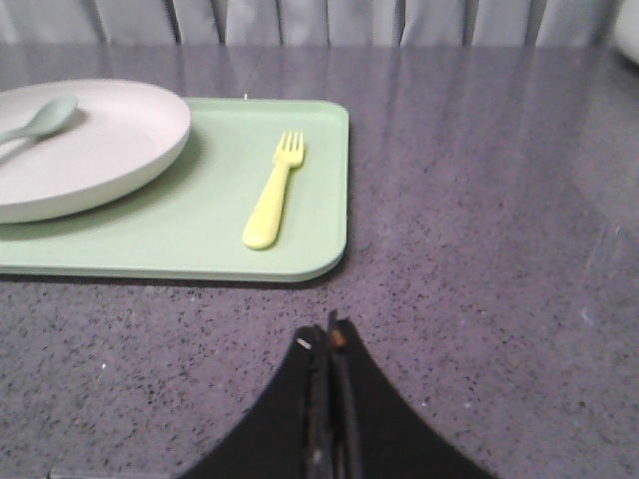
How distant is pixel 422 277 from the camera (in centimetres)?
30.4

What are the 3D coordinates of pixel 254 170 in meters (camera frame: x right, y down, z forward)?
(-0.053, -0.049, 0.416)

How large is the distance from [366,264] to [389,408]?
23.7 cm

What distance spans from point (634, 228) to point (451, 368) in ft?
0.633

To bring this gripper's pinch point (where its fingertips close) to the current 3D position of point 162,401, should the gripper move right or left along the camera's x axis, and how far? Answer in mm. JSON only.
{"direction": "left", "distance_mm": 75}

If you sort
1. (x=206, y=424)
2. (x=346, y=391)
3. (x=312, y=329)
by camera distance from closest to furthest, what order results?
(x=346, y=391), (x=312, y=329), (x=206, y=424)

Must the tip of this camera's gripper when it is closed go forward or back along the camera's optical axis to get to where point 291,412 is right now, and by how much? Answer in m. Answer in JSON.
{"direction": "back", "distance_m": 0.040}

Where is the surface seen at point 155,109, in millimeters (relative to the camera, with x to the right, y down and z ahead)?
(-163, -120, 500)

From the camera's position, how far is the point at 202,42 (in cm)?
72.6

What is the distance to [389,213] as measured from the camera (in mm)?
364

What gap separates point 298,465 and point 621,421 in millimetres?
219

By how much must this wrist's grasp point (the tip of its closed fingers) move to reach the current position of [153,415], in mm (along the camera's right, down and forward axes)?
(-78, 54, 110)

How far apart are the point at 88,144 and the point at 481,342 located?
15.04 inches

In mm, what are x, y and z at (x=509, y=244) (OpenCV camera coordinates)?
(129, 11, 330)

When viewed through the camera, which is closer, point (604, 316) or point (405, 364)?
point (405, 364)

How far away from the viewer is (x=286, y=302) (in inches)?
11.30

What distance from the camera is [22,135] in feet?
1.504

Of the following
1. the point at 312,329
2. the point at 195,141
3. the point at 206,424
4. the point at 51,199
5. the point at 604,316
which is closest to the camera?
the point at 312,329

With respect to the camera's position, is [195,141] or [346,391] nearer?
[346,391]

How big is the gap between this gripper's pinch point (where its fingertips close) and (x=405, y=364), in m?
0.144

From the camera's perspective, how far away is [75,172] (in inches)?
16.27

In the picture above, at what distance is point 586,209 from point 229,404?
29.0 centimetres

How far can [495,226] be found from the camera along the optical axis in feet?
1.140

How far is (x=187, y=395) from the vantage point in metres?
0.235

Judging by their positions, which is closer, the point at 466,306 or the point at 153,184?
the point at 466,306

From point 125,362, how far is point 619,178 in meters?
0.388

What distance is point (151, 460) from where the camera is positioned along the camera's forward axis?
0.685ft
